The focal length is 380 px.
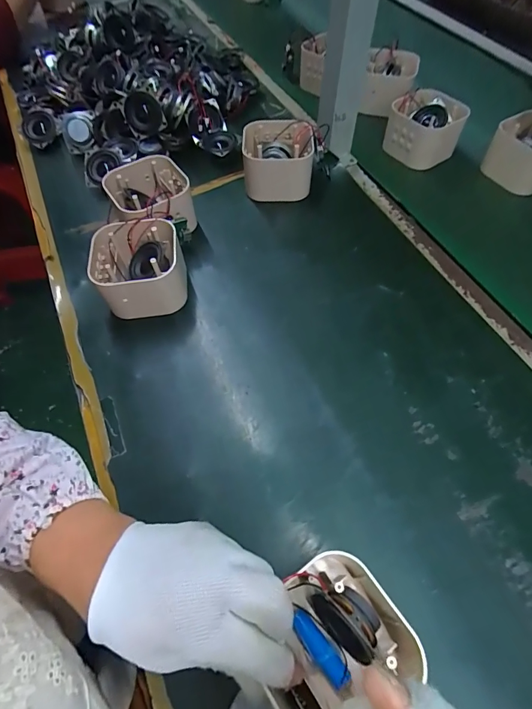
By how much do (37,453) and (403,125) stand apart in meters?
0.589

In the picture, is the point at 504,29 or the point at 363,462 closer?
the point at 363,462

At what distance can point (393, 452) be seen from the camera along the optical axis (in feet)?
1.118

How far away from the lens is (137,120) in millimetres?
535

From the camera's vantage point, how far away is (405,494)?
32.0cm

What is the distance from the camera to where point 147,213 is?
420mm

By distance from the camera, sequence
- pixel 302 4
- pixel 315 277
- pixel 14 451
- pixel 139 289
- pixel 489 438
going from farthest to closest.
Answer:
pixel 302 4 > pixel 315 277 > pixel 139 289 > pixel 489 438 > pixel 14 451

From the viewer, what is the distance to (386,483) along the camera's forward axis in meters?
0.327

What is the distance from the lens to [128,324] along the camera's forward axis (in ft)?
1.396

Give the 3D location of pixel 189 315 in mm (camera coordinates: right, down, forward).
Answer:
(-86, -43, 424)

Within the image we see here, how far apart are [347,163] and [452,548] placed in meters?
0.485

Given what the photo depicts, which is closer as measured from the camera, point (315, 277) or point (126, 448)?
point (126, 448)

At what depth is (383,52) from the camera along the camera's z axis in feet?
1.973

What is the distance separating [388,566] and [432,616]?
0.136ft

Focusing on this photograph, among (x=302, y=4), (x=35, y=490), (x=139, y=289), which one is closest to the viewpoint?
(x=35, y=490)

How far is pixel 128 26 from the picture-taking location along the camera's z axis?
2.214 feet

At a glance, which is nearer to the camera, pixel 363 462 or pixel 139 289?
pixel 363 462

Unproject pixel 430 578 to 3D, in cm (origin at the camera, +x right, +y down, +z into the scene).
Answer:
(12.5, 17.1, 29.1)

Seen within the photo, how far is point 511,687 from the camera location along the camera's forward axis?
25.7cm

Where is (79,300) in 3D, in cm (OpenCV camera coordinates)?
(-21.2, -6.2, 43.5)

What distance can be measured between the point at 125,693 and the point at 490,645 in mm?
278

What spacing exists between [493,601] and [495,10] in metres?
1.052

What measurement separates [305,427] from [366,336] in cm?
11.4
